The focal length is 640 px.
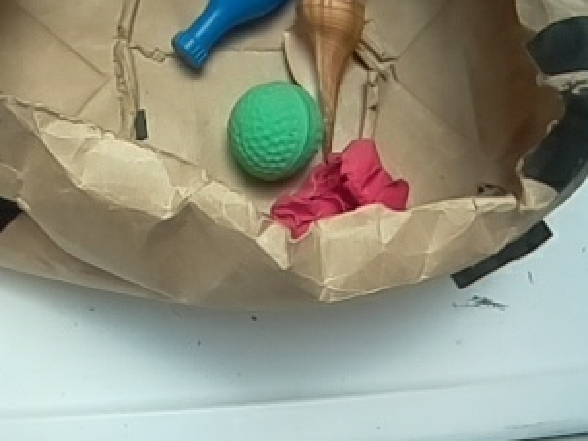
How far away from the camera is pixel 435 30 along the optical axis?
30.9 centimetres

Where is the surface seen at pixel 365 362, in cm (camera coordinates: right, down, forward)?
(3.2, 6.1, 28.5)

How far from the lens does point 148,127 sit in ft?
0.939

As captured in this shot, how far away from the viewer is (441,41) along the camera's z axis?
309 mm

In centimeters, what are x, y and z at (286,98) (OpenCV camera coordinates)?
(-0.3, -5.0, 27.4)

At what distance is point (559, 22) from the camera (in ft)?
0.724

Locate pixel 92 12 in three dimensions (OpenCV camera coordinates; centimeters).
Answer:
(-9.1, -9.7, 29.3)

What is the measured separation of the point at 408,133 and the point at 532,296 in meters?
0.091

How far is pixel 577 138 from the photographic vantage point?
200mm

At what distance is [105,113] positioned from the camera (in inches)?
11.16

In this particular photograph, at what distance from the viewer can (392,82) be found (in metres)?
0.305

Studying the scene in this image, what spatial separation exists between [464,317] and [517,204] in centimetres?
11.0

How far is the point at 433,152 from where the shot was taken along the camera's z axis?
0.990 ft

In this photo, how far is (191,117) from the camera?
29.1 centimetres

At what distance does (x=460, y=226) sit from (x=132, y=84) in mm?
163

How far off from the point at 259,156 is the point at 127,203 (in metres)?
0.106

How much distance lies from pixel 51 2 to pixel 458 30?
0.184 metres
